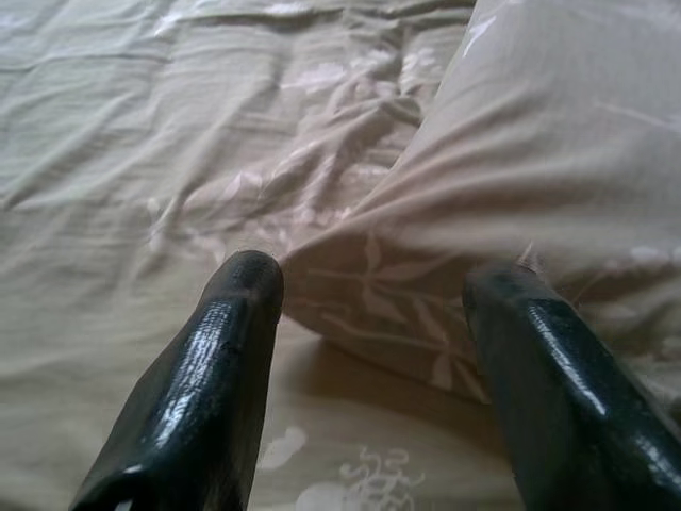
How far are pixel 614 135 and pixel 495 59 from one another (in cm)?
13.4

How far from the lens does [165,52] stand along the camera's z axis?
1.676 feet

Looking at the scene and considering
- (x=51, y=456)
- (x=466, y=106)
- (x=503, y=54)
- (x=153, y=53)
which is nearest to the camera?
(x=51, y=456)

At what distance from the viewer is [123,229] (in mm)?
350

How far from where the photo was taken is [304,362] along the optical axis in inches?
11.46

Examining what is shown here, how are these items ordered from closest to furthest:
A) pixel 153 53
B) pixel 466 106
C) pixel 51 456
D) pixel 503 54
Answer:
pixel 51 456
pixel 466 106
pixel 503 54
pixel 153 53

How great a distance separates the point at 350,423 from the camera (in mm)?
269

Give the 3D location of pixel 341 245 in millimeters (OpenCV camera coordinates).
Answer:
(-1, -5, 246)

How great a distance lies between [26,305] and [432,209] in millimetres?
295

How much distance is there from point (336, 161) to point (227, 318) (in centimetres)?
34.8

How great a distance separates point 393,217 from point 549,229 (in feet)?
0.273

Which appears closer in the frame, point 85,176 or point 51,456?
point 51,456

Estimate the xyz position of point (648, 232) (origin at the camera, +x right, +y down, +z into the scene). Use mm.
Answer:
(160, -11, 222)

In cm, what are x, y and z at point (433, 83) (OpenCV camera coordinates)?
(10.6, -20.1, 50.5)

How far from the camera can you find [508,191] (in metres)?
0.241

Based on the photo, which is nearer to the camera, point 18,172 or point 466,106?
point 466,106

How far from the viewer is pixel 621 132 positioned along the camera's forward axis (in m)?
0.273

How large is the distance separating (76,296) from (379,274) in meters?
0.228

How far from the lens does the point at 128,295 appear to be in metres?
0.317

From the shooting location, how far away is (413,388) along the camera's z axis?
282 millimetres

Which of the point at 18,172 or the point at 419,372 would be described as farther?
the point at 18,172

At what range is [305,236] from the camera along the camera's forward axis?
35.6 centimetres
